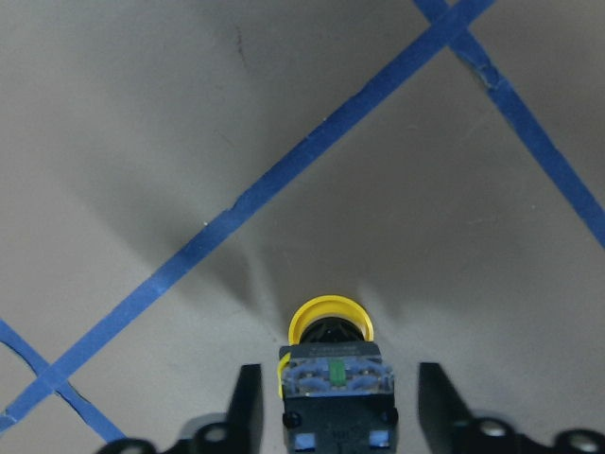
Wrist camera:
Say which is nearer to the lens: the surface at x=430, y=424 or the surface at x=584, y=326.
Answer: surface at x=430, y=424
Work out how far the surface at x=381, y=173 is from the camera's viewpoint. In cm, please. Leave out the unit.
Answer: 19.1
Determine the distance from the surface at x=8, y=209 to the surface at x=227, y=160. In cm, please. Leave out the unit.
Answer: 10.1
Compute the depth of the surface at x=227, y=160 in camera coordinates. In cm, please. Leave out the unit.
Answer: 19.0
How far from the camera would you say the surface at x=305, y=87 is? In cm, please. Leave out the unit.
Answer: 18.5
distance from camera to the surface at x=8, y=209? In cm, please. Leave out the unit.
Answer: 19.5
